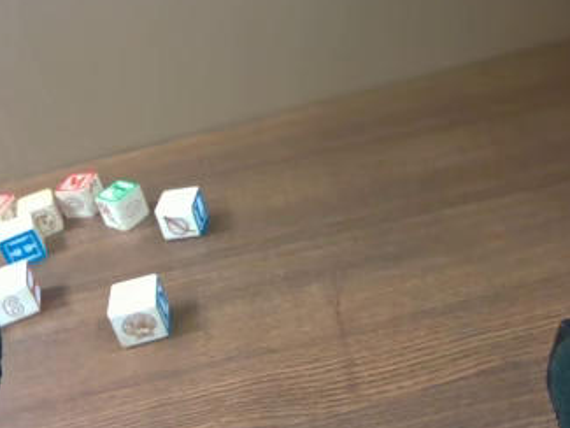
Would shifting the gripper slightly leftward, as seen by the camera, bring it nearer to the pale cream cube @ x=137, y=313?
yes
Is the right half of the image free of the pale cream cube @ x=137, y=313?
yes
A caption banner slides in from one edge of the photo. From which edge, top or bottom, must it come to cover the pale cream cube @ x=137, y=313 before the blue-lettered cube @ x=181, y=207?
bottom
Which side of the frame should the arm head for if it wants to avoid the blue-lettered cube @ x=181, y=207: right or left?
right
